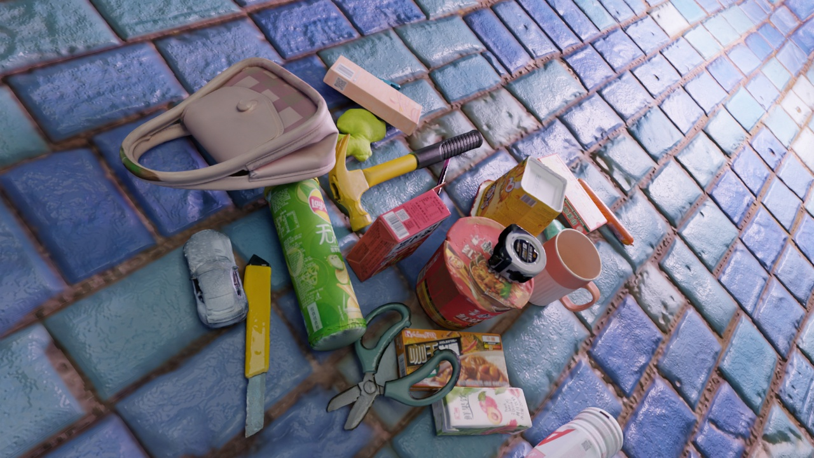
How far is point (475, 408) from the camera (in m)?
0.710
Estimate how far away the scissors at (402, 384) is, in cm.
69.5
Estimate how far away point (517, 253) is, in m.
0.730
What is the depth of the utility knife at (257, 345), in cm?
66.1
